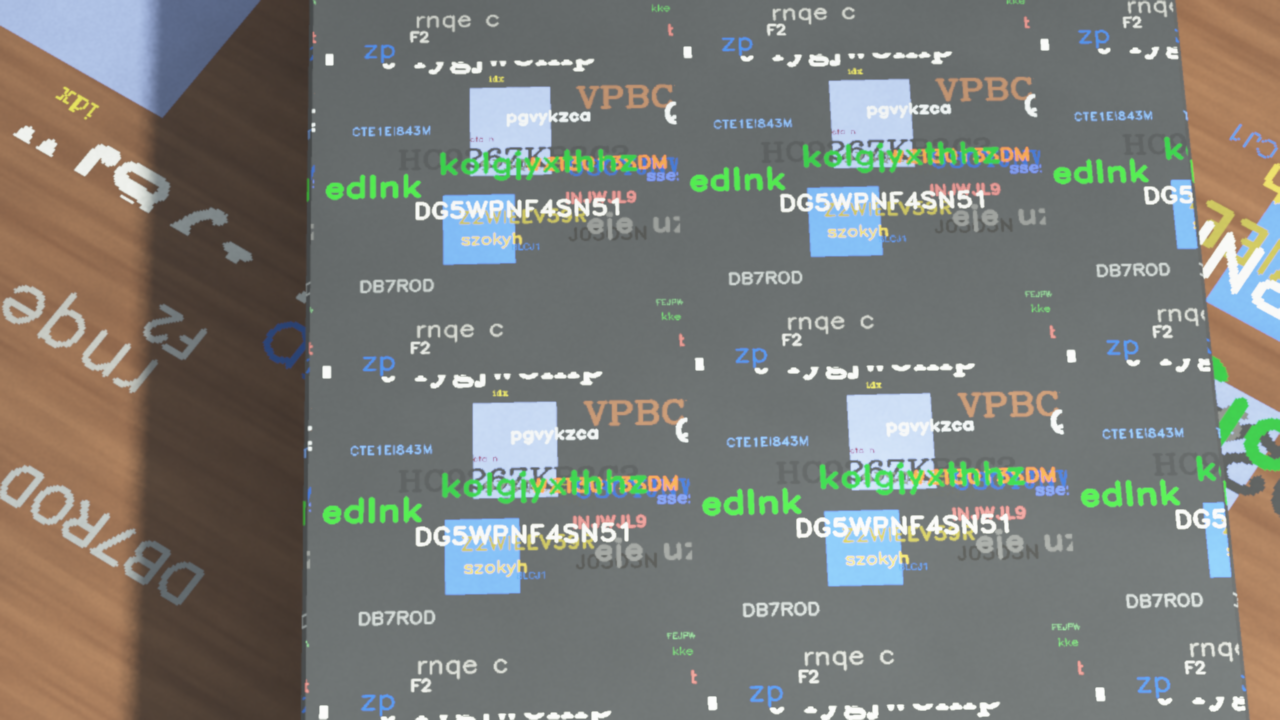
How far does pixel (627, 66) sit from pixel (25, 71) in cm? 14
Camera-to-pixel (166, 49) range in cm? 89
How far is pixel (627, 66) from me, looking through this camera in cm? 81
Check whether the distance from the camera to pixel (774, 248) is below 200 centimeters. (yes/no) yes
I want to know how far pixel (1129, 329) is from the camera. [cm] 79
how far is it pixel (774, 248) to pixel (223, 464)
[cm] 12
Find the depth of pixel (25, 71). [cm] 89
